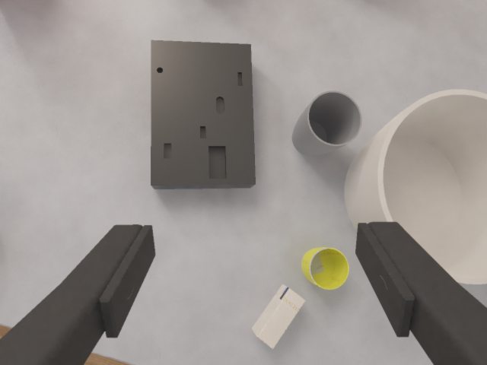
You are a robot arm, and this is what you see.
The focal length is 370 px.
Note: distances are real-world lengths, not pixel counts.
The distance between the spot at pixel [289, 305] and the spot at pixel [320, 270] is 5.9 cm.
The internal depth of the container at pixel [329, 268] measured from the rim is 3.1 cm.
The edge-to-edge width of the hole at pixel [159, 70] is 0.6 cm.
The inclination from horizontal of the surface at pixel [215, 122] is 0°.
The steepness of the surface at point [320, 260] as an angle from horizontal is 0°.
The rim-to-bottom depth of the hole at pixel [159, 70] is 0.6 cm.
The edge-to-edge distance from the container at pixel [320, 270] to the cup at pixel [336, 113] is 9.7 cm.
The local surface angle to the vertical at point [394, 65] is 90°.
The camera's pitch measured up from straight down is 11°.
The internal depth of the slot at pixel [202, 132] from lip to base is 0.6 cm.
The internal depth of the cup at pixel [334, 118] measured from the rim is 7.4 cm.
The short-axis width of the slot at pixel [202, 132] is 0.6 cm.
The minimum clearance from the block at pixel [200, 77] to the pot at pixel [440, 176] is 10.1 cm.
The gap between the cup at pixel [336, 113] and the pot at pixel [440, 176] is 1.7 cm.
